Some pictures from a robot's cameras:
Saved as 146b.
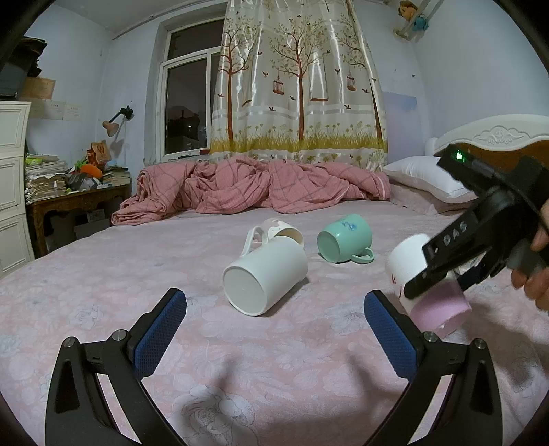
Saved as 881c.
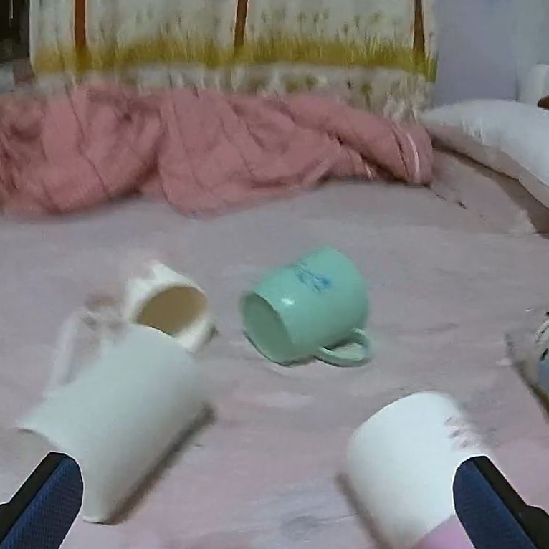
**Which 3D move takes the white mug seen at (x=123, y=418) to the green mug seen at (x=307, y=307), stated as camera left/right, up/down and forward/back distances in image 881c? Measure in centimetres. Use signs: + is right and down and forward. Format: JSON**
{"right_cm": 11.4, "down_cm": -6.9, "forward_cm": 13.2}

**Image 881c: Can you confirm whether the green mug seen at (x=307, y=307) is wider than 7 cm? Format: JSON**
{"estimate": true}

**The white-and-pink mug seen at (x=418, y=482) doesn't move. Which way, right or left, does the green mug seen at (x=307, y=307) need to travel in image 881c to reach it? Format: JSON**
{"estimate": "right"}

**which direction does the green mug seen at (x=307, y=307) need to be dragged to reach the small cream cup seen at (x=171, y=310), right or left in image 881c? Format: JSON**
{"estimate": "left"}

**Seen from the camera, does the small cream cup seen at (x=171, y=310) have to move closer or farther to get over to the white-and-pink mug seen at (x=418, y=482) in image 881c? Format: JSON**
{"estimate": "closer"}

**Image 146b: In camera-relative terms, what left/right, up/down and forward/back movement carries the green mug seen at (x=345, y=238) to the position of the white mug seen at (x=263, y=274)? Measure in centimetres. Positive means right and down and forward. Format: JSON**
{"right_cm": -15.0, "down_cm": 3.5, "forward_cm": -14.4}

